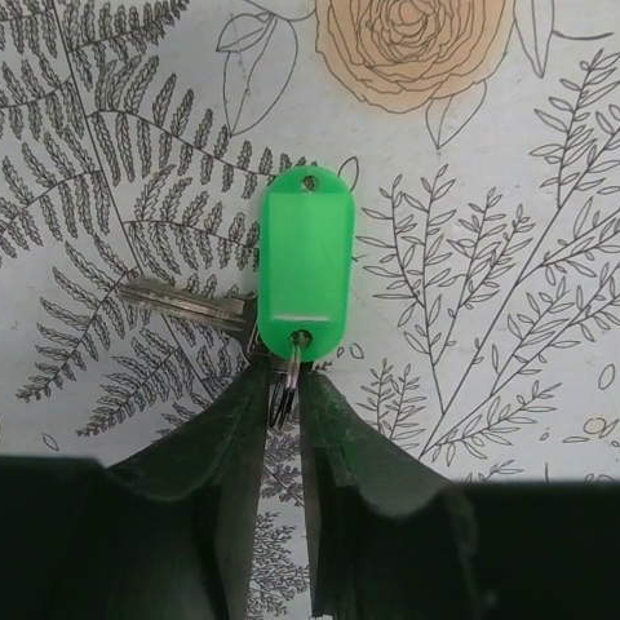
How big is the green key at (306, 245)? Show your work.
Actual size ~ 4.6 cm
Edges: (302, 361), (310, 167)
Size in the image = sqrt((310 - 302)**2 + (361 - 167)**2) = 194 px
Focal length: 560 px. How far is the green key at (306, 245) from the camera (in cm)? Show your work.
Distance from the camera = focal length * actual size / size in the image = 560 * 4.6 / 194 = 13.3 cm
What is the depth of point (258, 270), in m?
0.127
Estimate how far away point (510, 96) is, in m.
0.118
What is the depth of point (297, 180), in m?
0.123
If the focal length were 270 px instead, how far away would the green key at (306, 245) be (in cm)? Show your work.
Distance from the camera = focal length * actual size / size in the image = 270 * 4.6 / 194 = 6.4 cm
